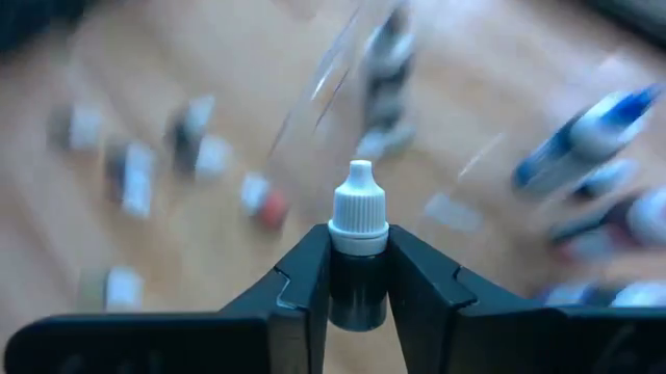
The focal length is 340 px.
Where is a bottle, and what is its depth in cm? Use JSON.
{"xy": [595, 135], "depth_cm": 20.3}
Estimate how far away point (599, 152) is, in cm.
20.8
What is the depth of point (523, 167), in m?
0.280
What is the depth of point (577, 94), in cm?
30.9
